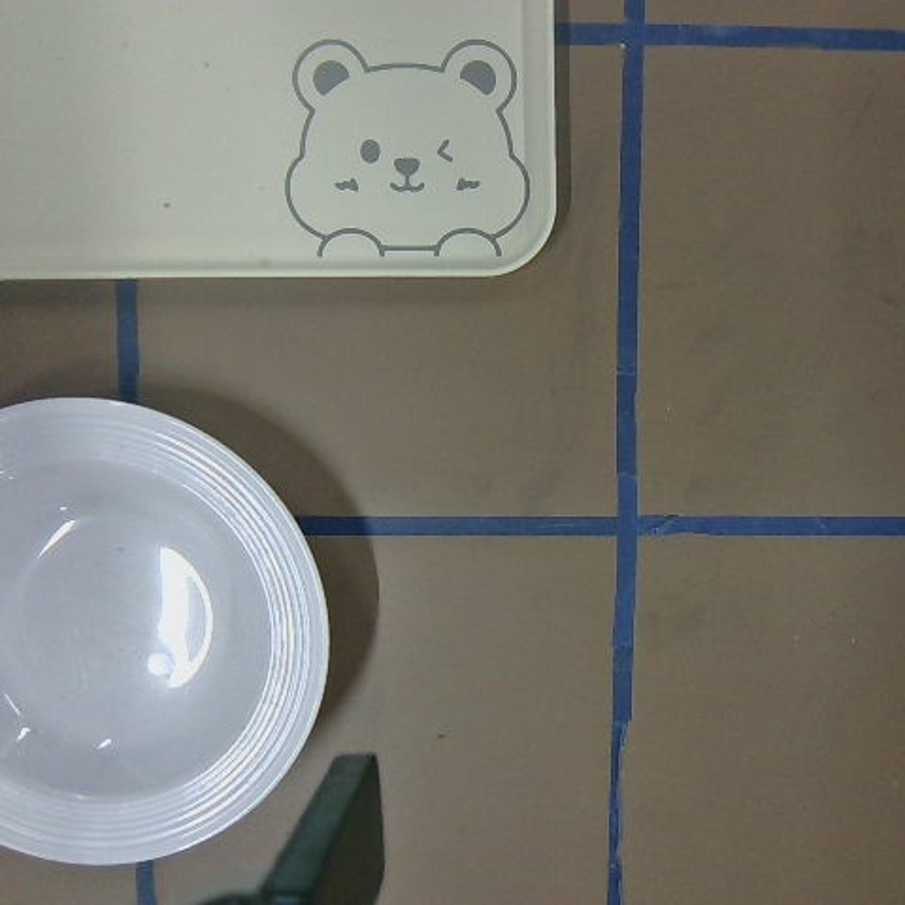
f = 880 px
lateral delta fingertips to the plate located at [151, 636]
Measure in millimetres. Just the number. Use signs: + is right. -223
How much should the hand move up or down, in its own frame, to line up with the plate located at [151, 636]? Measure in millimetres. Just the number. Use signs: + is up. -63
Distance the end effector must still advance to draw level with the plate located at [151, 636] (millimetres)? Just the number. 267
